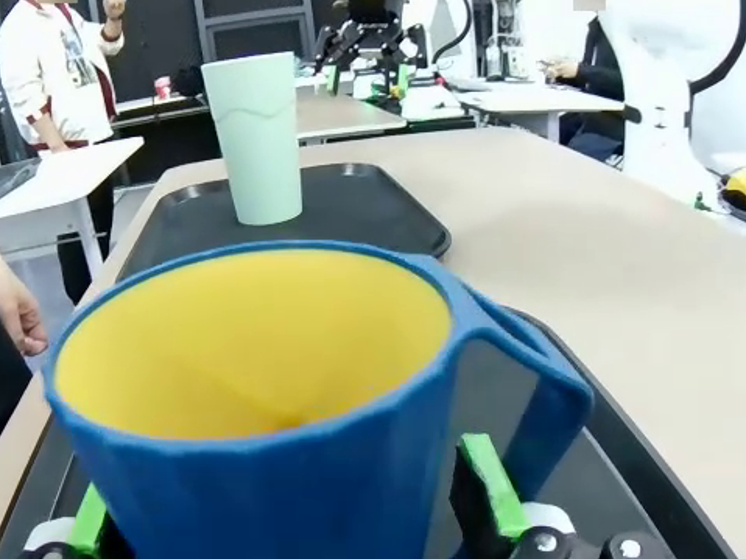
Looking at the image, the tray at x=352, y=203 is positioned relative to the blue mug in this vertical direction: up.
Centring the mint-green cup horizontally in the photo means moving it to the right.
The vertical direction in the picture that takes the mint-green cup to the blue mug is down.
